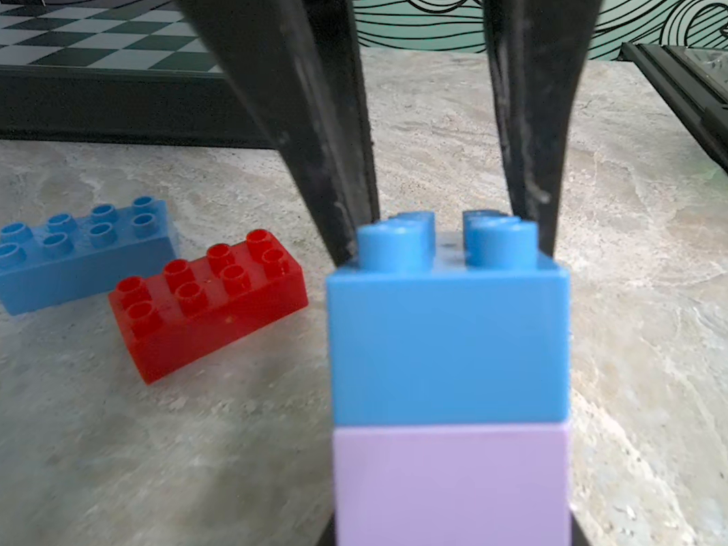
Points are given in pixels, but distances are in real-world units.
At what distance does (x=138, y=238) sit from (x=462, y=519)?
0.193m

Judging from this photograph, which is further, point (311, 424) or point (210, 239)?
point (210, 239)

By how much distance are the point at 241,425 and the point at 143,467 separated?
0.028 m

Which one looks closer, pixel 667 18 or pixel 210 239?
pixel 210 239

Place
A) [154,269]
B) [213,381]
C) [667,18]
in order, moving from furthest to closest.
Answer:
1. [667,18]
2. [154,269]
3. [213,381]

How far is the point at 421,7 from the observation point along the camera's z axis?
0.516 meters

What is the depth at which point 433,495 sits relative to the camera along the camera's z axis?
0.065m

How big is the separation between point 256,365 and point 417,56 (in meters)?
0.385

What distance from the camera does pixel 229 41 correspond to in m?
0.075

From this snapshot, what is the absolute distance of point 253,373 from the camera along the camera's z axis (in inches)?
7.05

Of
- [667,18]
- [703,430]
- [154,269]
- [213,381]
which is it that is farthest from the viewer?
[667,18]

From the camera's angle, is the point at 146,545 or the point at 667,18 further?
the point at 667,18

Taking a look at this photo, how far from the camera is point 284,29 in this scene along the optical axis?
7.3 centimetres

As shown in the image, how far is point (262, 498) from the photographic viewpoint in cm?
14.4

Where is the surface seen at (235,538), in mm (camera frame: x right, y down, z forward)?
(-33, 68, 137)

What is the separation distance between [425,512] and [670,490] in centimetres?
10.8

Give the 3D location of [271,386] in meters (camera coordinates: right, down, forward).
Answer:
(-0.031, 0.037, 0.174)

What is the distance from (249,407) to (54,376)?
0.074 meters

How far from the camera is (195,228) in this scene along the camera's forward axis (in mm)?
255

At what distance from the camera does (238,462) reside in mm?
154

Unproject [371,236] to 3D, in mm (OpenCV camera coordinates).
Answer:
(2, -5, 65)

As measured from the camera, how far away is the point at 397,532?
66 millimetres

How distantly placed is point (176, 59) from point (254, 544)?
30.4 cm
